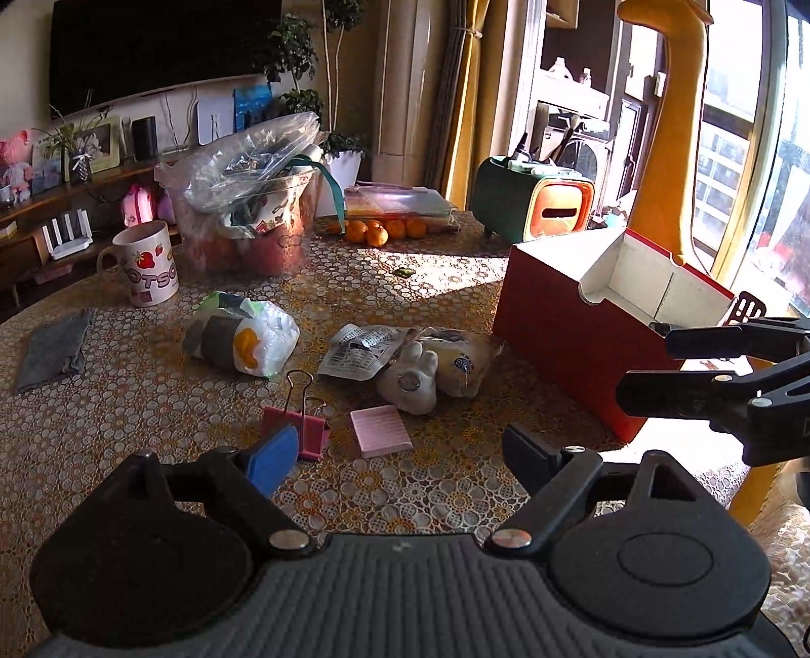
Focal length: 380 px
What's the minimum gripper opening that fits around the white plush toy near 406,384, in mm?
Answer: Probably around 45 millimetres.
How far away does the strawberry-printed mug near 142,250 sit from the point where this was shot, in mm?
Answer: The strawberry-printed mug near 142,250 sits about 378 millimetres away.
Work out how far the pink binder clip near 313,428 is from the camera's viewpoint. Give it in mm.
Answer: Somewhere near 275 millimetres.
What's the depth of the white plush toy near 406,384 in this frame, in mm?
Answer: 311 millimetres or so.
